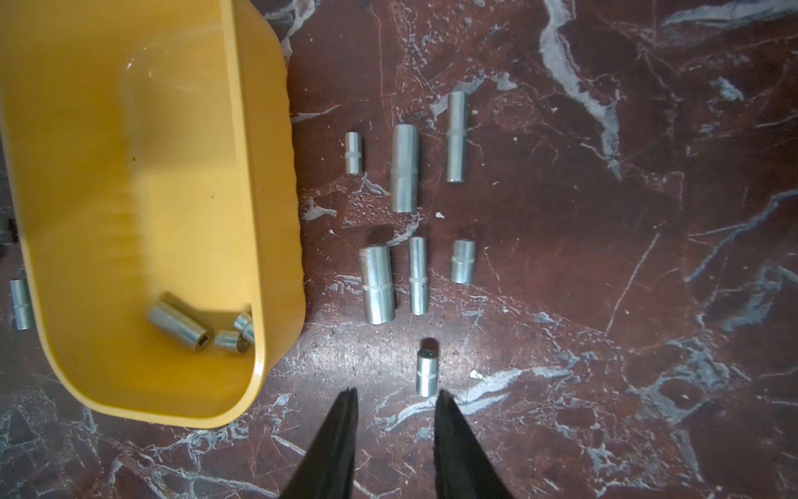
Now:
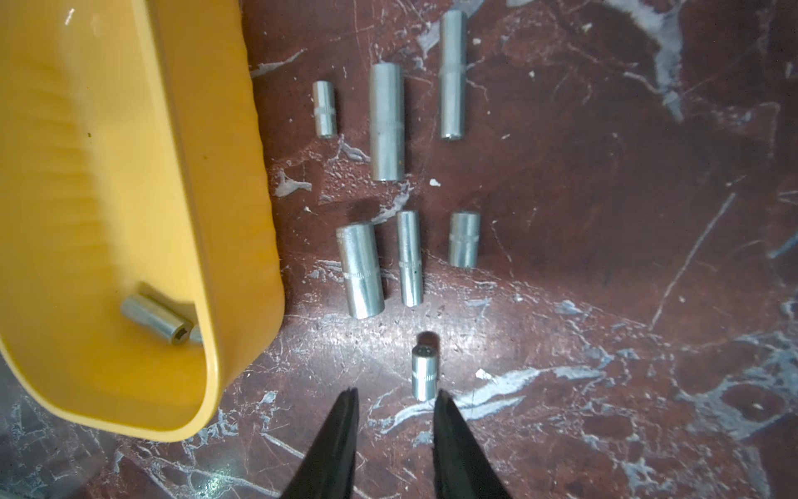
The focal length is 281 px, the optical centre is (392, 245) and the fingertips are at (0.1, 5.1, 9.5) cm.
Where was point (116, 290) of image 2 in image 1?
[143, 297]
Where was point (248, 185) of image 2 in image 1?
[287, 211]
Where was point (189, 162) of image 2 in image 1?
[256, 193]
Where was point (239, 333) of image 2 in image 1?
[276, 333]
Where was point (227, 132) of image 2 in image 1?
[277, 168]
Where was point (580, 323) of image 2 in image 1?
[552, 330]
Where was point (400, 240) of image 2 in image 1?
[411, 260]
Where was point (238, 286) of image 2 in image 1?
[279, 293]
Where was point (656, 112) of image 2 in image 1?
[603, 173]
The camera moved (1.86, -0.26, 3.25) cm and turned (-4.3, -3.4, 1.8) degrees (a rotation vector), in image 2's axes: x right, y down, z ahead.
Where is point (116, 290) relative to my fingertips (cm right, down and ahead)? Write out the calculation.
Match in image 1: (143, 297)
Lens distortion: small
Without the rotation = (143, 297) rotated by (4.3, 3.4, -1.8) degrees = (175, 281)
Parallax in x = 175 - 116 = 59 px
Pixels from centre = 175 - 392 = -217 px
Depth = (focal length × move right - pixels from centre × move ahead) / parallax = (281 × 1.86 - (-217) × 3.25) / 59 = (522.66 - (-705.25)) / 59 = 1227.91 / 59 = 20.8 cm
Right of the camera ≈ -20.5 cm
Down from the camera ≈ 3.1 cm
Offset = (right, down, depth) - fingertips = (-20.5, 3.1, 20.8) - (0.1, 5.1, 9.5) = (-20.6, -2.0, 11.3) cm
Between the fingers? no
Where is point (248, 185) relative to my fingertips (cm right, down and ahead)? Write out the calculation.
Match in image 1: (287, 211)
Lens distortion: small
Without the rotation = (287, 211) rotated by (4.3, 3.4, -1.8) degrees = (303, 193)
Parallax in x = 303 - 248 = 55 px
Pixels from centre = 303 - 392 = -89 px
Depth = (focal length × move right - pixels from centre × move ahead) / parallax = (281 × 1.86 - (-89) × 3.25) / 55 = (522.66 - (-289.25)) / 55 = 811.91 / 55 = 14.8 cm
Right of the camera ≈ -7.6 cm
Down from the camera ≈ -3.0 cm
Offset = (right, down, depth) - fingertips = (-7.6, -3.0, 14.8) - (0.1, 5.1, 9.5) = (-7.7, -8.1, 5.3) cm
Between the fingers? no
